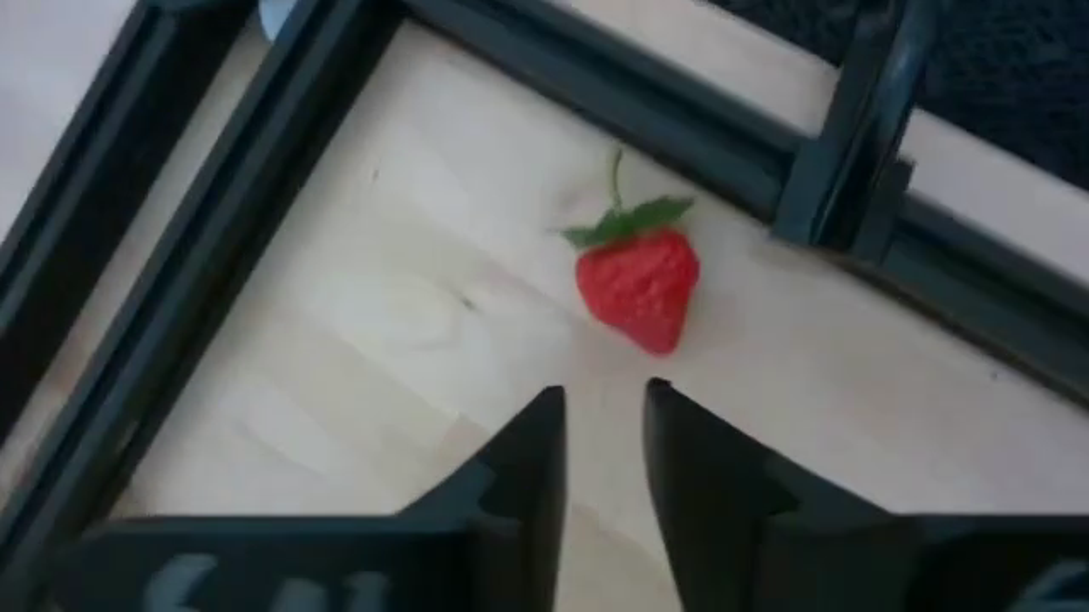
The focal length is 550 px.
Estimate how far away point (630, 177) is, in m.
0.158
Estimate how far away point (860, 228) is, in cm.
12.1
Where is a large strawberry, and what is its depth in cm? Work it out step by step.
Pixel: (637, 271)
Edge pixels: (600, 318), (680, 197)
Apparent size = √((680 - 600)² + (318 - 197)²) = 145 px
Real size ≈ 3.6 cm
Distance = focal length · real size / apparent size = 550 · 3.6 / 145 = 13.7 cm
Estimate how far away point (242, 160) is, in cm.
16.6
